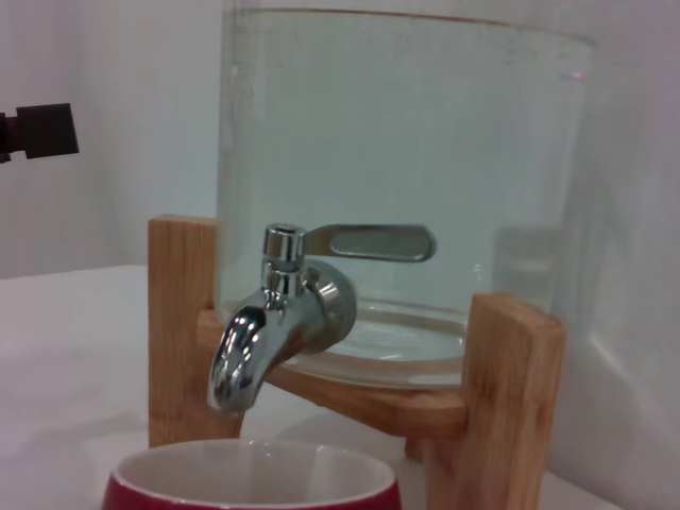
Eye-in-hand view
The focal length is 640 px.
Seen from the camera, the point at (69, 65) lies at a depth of 80.3 centimeters.
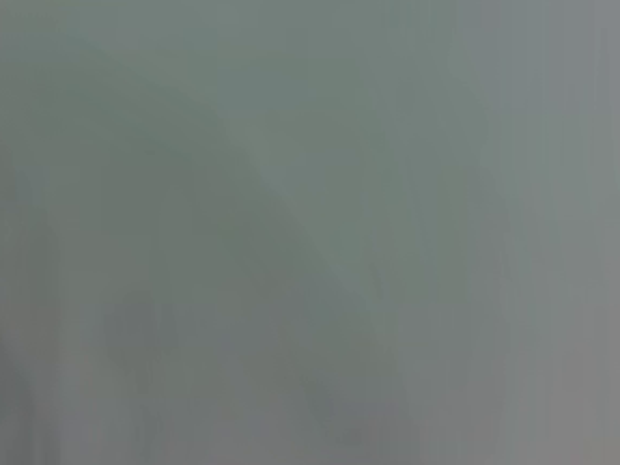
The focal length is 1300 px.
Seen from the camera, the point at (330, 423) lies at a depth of 42.6 centimeters.
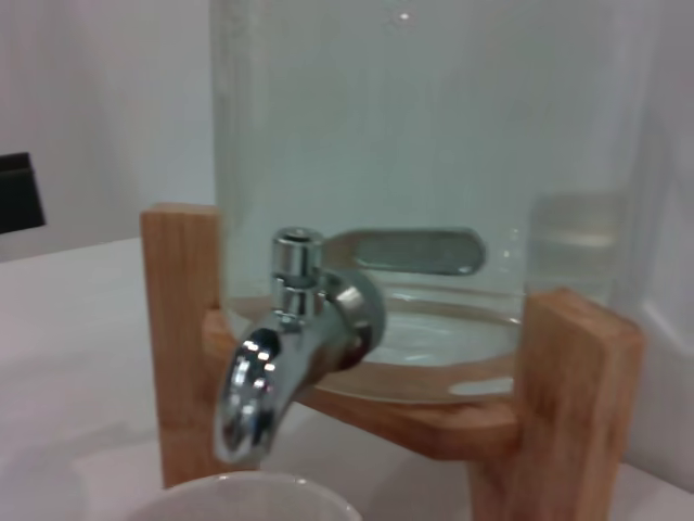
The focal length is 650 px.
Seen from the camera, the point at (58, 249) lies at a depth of 88.6 centimeters.
